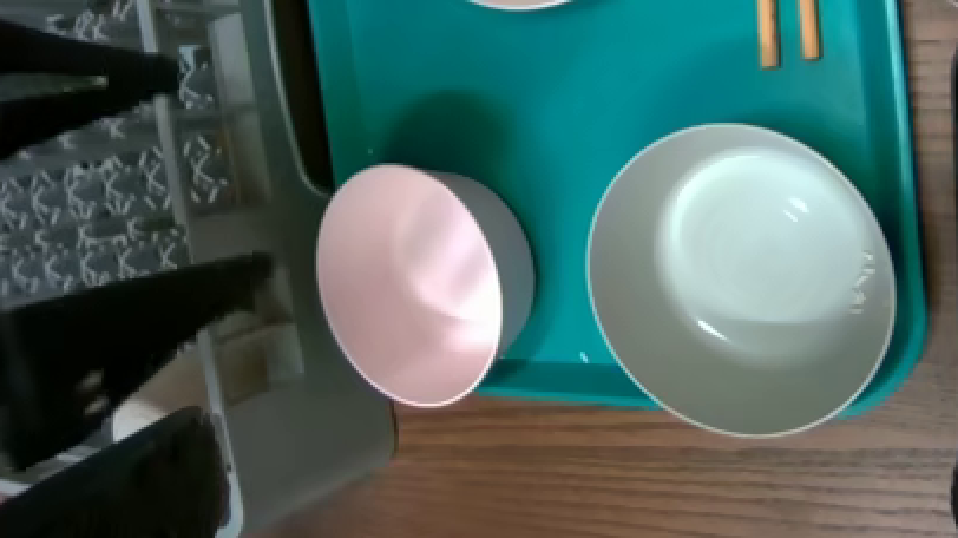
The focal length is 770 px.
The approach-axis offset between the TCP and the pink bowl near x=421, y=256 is 0.293 metres.
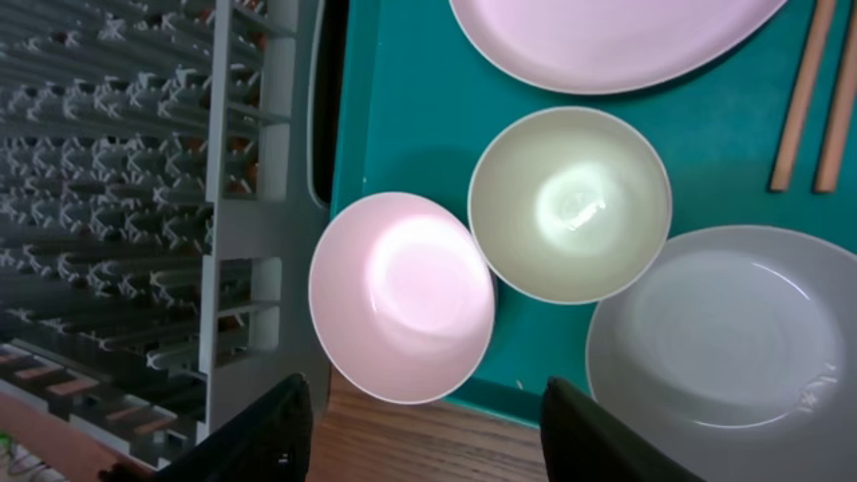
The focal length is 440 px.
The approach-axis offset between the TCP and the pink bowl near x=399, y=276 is 0.187 metres.
